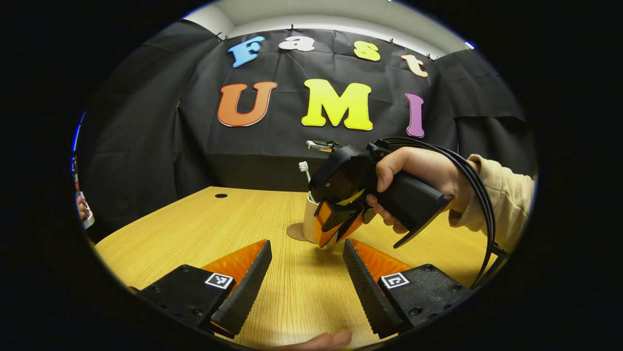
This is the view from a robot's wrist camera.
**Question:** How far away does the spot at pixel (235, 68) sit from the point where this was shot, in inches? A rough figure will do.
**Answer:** Approximately 23 inches

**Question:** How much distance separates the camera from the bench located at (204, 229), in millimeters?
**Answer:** Approximately 290 millimeters

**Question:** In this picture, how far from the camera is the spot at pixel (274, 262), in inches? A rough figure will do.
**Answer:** Approximately 9 inches

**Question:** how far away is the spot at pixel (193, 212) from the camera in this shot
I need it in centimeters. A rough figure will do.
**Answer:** Approximately 36 centimeters

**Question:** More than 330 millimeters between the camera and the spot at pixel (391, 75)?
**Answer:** Yes

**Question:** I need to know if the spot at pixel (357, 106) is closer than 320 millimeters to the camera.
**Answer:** No

